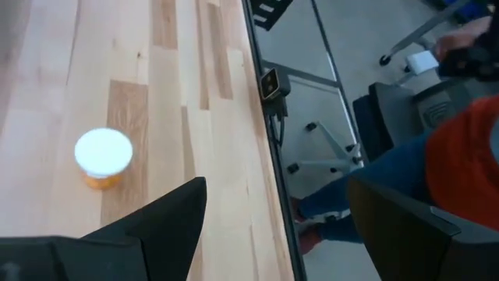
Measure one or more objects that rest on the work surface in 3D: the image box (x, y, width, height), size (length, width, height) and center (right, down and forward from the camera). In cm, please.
orange pill bottle: [74, 128, 59, 62]; [4.5, 4.3, 6.4]; [-14.7, 2.3, 25.3] cm

